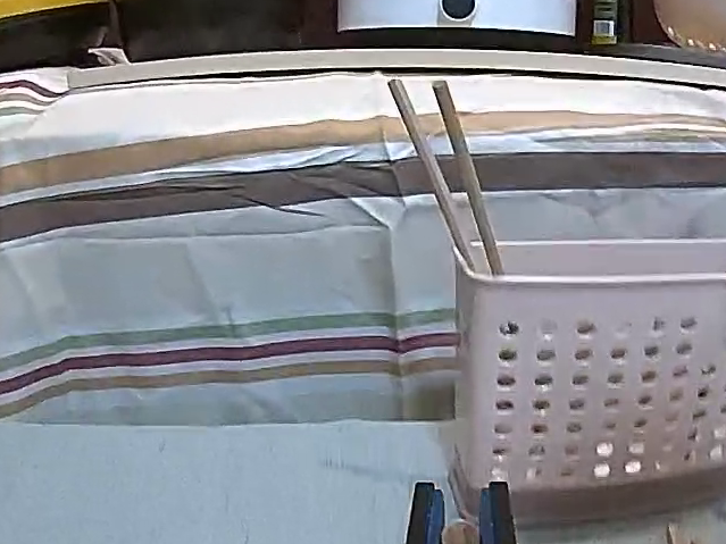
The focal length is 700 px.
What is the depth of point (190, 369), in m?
0.560
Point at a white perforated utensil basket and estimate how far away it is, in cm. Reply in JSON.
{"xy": [609, 391], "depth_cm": 35.4}
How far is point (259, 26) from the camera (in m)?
0.649
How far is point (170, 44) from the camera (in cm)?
61.9
